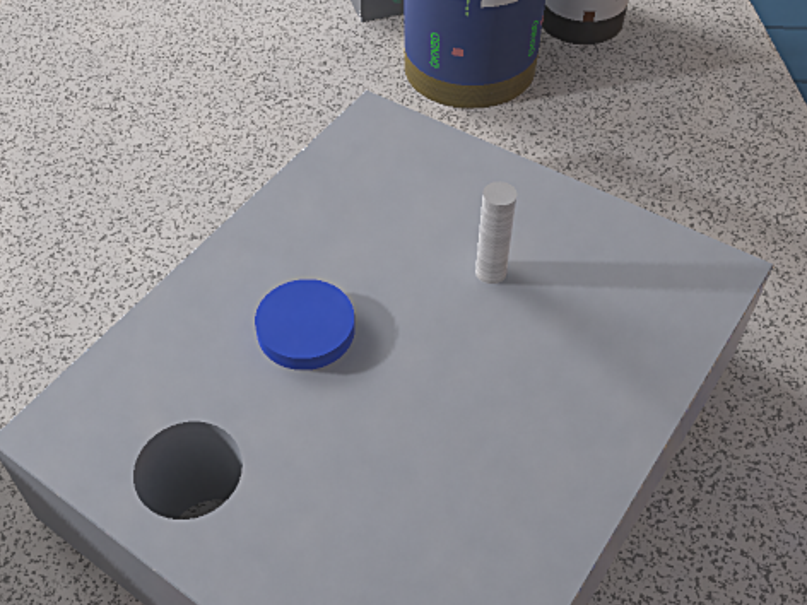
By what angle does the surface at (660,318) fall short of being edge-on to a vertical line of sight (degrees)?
90°.
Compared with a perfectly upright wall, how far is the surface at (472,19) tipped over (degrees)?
0°.
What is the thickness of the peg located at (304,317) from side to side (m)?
0.03 m.
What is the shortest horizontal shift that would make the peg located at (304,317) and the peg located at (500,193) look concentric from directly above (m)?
0.07 m.
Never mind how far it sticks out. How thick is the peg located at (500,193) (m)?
0.01 m.
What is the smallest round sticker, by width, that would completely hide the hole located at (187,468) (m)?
0.03 m.
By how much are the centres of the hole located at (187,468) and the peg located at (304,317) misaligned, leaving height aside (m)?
0.06 m.
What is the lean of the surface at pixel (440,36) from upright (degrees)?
0°.
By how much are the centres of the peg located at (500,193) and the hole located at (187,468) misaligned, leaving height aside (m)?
0.13 m.
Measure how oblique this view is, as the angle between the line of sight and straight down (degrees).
38°.
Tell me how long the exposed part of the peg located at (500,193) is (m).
0.04 m.
